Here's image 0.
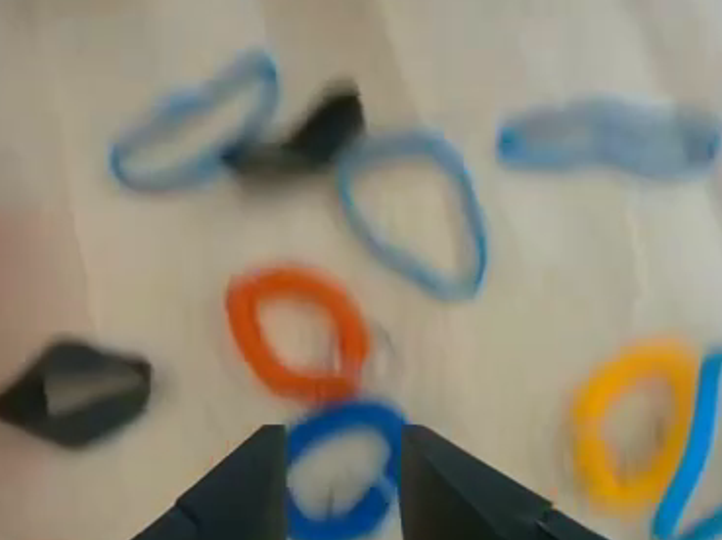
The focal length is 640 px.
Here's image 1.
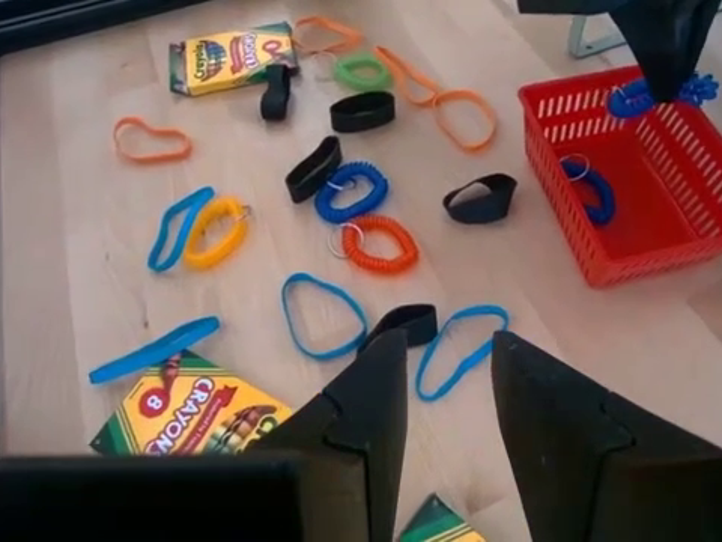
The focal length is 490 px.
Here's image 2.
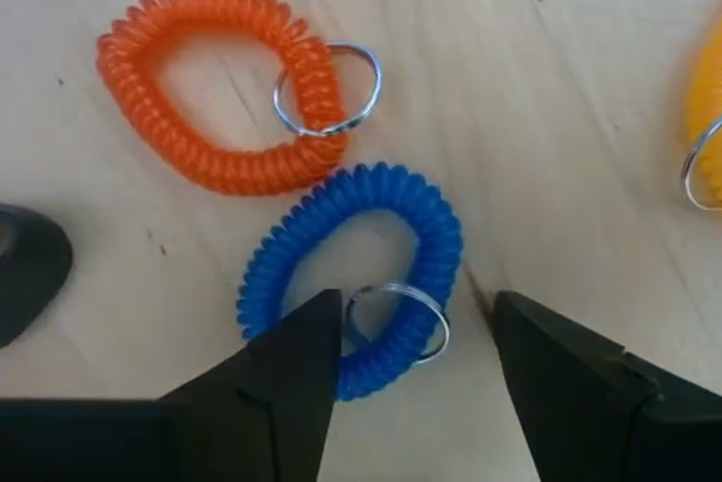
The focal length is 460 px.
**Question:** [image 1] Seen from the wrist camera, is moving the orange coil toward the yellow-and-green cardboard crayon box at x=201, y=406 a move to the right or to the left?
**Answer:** left

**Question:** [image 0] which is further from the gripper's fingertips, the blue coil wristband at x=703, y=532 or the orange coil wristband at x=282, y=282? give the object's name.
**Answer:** the blue coil wristband

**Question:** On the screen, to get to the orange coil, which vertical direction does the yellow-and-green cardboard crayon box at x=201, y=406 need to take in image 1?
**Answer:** up

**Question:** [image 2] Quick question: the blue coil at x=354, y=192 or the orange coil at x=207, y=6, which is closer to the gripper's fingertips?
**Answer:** the blue coil

